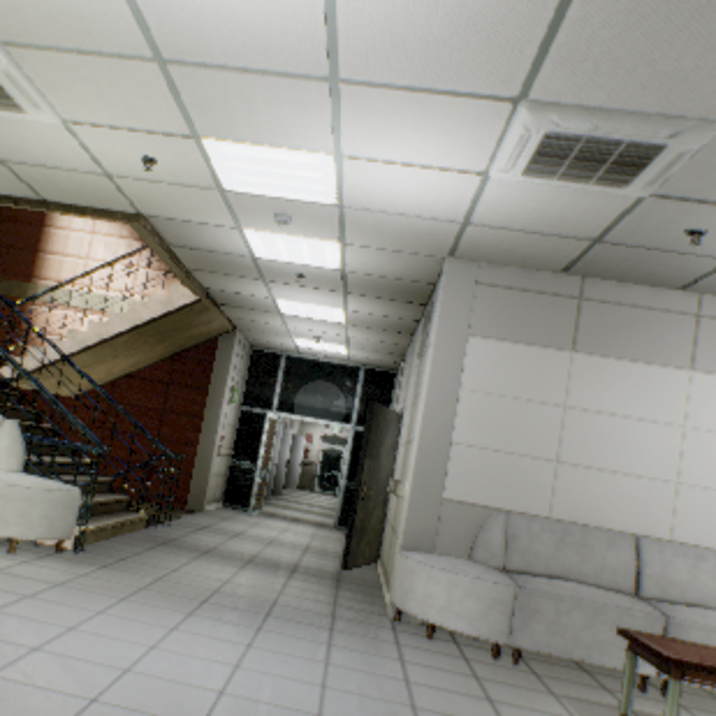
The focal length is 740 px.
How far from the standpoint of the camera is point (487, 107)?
13.8 ft

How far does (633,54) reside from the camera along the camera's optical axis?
11.8 ft

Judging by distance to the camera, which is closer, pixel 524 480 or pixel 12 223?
pixel 524 480

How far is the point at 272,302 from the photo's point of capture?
10.3 meters

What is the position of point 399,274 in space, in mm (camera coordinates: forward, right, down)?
(7886, 384, -866)

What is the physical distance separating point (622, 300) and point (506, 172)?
8.66ft

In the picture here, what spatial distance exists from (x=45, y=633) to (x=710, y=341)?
19.4 ft

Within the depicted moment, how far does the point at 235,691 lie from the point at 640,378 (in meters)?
4.71

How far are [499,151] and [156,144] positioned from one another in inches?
96.0

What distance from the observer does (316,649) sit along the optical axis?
490 cm

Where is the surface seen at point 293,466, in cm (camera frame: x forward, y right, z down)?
(2745, -256, 407)

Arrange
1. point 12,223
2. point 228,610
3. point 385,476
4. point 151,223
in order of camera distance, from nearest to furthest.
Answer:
1. point 228,610
2. point 151,223
3. point 385,476
4. point 12,223

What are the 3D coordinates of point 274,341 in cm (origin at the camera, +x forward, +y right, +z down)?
(1390, -164, -30)

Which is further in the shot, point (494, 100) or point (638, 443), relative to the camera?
point (638, 443)

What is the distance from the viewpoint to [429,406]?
684 cm

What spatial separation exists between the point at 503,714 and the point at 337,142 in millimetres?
3644

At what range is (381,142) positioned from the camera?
4823 millimetres

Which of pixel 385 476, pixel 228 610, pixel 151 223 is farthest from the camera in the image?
pixel 385 476

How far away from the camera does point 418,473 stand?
22.2 feet

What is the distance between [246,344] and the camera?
14.5 m

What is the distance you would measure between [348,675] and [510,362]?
3.41m

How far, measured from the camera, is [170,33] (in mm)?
3844

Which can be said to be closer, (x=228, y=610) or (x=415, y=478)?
(x=228, y=610)
